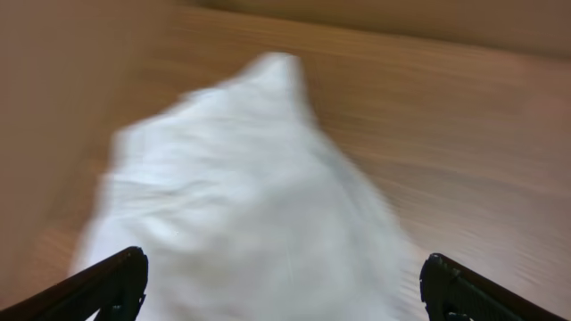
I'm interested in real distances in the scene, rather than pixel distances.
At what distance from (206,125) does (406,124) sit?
0.24 meters

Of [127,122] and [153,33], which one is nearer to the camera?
[127,122]

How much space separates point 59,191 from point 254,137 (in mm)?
279

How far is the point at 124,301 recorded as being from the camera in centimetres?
8.3

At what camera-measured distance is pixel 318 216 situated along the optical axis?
310 millimetres

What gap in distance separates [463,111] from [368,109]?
104 millimetres

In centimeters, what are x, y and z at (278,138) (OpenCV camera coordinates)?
(-0.9, -2.6, 33.7)

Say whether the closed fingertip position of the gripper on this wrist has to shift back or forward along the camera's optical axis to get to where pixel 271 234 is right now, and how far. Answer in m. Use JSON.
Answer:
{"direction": "forward", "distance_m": 0.213}

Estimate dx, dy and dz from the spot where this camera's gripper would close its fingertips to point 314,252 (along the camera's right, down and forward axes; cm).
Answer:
(2.9, 6.0, 20.3)

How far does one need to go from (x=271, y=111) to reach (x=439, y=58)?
0.22 meters

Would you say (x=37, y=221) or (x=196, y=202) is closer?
(x=196, y=202)

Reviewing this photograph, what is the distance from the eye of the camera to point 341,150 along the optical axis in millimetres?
334

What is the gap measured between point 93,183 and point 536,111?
0.54 metres

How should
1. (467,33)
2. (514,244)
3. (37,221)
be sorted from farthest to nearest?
(37,221), (467,33), (514,244)

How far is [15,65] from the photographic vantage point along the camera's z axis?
313mm

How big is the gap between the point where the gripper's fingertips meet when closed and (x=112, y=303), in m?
0.05

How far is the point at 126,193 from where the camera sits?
35.3 centimetres

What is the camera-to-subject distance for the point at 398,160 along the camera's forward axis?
31.8 cm

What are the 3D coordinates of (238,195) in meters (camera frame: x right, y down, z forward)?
(-0.054, 0.039, 0.325)

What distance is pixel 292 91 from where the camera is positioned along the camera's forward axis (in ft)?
1.17

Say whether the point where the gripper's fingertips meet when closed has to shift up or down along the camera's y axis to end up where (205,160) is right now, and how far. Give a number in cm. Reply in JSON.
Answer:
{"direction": "up", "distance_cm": 3.5}

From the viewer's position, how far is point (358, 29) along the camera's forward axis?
15.32 inches

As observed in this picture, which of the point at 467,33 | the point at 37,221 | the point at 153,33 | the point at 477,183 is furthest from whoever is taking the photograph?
the point at 153,33

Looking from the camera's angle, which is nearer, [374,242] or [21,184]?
[374,242]

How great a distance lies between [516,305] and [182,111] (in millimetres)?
372

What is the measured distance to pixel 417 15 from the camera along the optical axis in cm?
35.1

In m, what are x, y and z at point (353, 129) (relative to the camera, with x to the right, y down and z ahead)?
(0.078, -0.037, 0.340)
